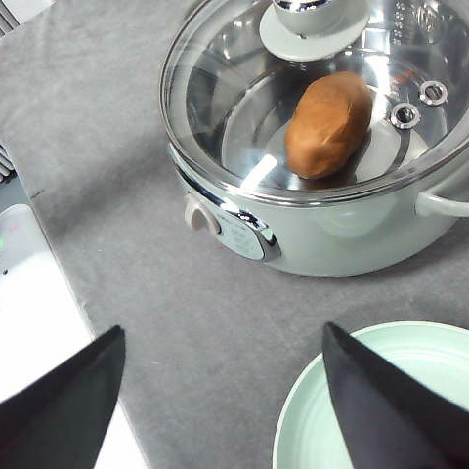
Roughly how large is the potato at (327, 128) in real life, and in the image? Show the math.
True span ≈ 8.9 cm
Endpoints: (308, 178), (350, 72)
Span in pixels = √((350 − 308)² + (178 − 72)²) = 114 px
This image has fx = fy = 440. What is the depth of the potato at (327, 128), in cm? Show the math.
Distance = focal length × true span ÷ span in pixels = 440 × 8.9 ÷ 114 = 34.4 cm
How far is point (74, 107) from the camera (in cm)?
56.9
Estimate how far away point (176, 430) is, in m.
0.359
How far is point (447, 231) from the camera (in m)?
0.371
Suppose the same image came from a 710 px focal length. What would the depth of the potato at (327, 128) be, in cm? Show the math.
Distance = focal length × true span ÷ span in pixels = 710 × 8.9 ÷ 114 = 55.4 cm
